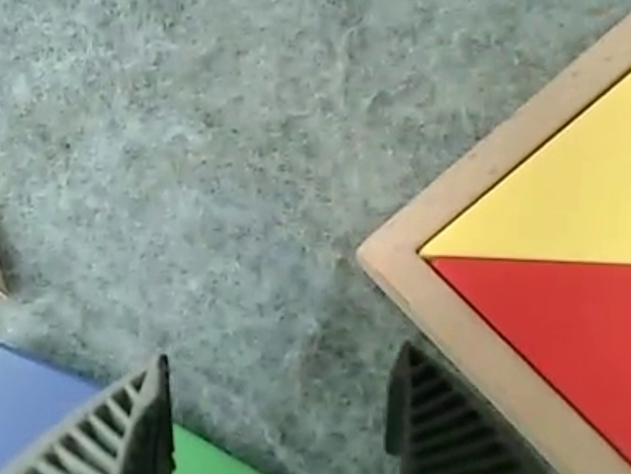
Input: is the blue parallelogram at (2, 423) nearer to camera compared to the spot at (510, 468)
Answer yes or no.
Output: no
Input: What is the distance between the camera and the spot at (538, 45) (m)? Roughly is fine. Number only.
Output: 0.18
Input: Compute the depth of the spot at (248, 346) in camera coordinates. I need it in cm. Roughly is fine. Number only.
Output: 17
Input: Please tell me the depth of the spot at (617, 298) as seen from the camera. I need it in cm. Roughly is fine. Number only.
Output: 16
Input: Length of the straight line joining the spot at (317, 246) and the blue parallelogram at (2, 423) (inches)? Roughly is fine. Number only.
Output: 3
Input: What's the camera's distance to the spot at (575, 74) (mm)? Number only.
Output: 178
